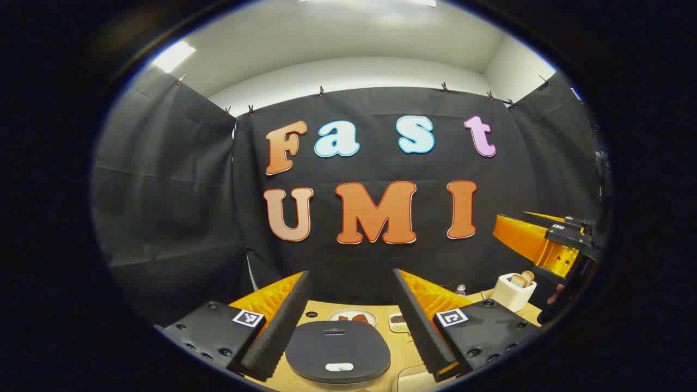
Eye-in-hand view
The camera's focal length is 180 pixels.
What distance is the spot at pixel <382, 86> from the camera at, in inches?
about 36.2 in
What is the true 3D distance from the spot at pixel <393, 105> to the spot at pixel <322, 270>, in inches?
about 42.3 in
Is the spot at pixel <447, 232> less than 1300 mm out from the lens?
yes
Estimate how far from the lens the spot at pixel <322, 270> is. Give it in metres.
about 0.824 m
